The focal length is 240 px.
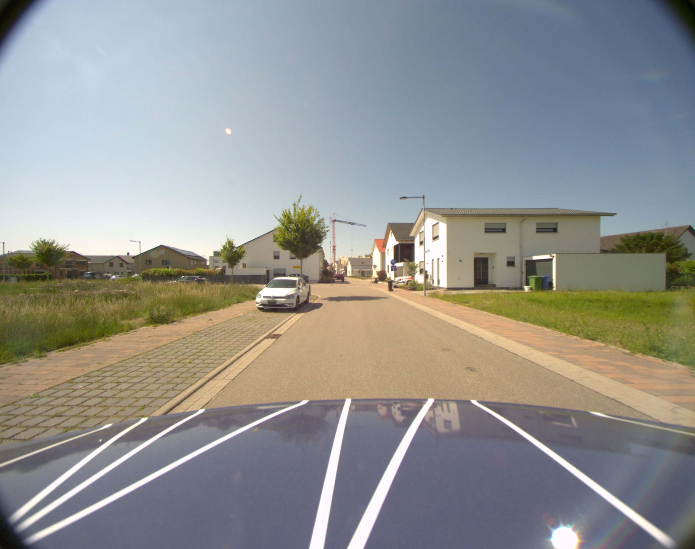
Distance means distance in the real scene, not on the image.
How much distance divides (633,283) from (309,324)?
21053 mm

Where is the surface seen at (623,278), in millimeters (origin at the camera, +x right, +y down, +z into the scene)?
(17701, 99, 15740)

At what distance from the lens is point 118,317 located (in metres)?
8.04

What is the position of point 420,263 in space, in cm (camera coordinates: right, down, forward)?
(755, -145, 2576)

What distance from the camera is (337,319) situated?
30.1 feet

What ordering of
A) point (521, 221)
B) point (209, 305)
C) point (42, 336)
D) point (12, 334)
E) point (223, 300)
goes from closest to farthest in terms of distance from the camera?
1. point (12, 334)
2. point (42, 336)
3. point (209, 305)
4. point (223, 300)
5. point (521, 221)

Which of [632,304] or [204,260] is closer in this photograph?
[632,304]

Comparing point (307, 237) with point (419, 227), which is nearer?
point (307, 237)

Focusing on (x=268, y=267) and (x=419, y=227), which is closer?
(x=419, y=227)

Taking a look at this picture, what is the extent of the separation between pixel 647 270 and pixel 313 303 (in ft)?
70.5

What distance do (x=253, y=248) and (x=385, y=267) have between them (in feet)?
83.4

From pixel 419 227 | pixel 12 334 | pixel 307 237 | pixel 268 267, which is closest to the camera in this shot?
pixel 12 334

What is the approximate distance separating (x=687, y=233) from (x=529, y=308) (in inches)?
2415

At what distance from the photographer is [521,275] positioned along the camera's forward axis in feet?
60.9

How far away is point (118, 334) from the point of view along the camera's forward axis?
6.33 meters

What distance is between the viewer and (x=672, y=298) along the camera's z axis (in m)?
13.8

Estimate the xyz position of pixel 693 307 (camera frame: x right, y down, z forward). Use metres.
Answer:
(18.75, 1.62, 13.29)

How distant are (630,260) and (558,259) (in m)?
4.64

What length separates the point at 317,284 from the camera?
3507 cm

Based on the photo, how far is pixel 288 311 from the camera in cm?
1143

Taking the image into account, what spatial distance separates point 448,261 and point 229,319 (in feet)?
51.5

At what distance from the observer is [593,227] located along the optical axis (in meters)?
18.7

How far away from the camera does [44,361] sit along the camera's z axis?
15.1 ft
